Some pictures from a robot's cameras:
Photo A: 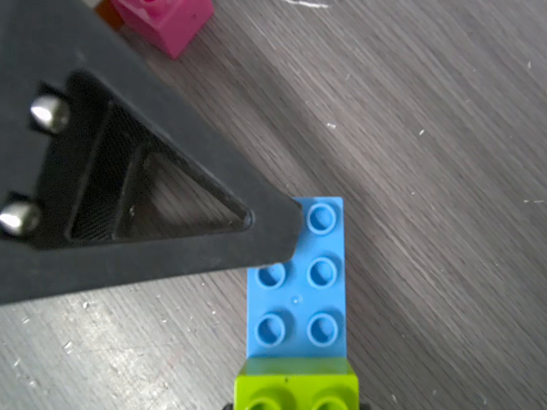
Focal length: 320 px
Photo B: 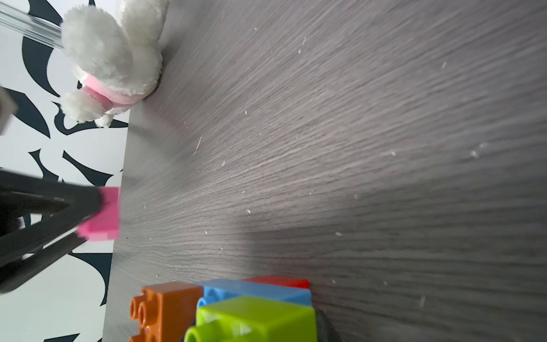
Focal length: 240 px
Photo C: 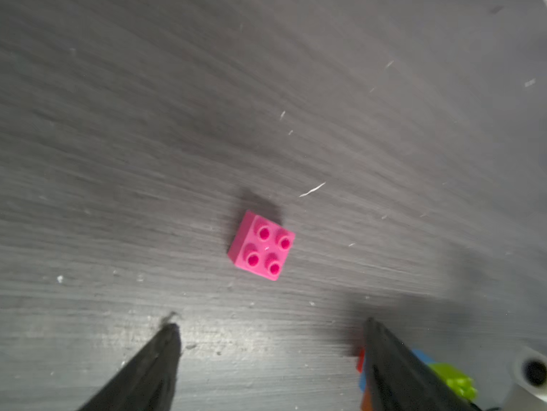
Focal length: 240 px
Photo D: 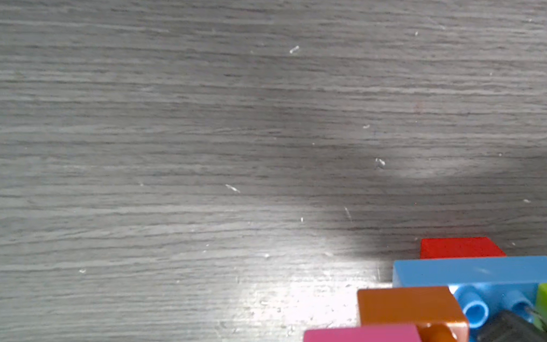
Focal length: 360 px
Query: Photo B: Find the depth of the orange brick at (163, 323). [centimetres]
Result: I'd estimate 8.8 cm.
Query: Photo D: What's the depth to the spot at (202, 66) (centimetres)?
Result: The spot at (202, 66) sits about 14.6 cm away.
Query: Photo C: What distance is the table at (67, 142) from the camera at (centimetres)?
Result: The depth is 11.8 cm.
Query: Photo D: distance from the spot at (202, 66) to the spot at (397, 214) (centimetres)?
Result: It comes to 9.3 cm.
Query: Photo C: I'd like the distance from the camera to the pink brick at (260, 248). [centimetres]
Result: 15.0 cm from the camera.
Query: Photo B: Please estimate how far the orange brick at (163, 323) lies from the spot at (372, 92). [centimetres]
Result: roughly 12.2 cm
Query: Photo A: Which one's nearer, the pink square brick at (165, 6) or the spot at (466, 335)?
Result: The spot at (466, 335), I think.
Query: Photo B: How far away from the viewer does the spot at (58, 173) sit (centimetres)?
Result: Somewhere near 53.7 cm.
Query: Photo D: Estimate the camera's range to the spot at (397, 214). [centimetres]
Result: Close to 14.5 cm.
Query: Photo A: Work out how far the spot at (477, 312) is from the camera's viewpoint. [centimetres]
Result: Depth: 12.4 cm.
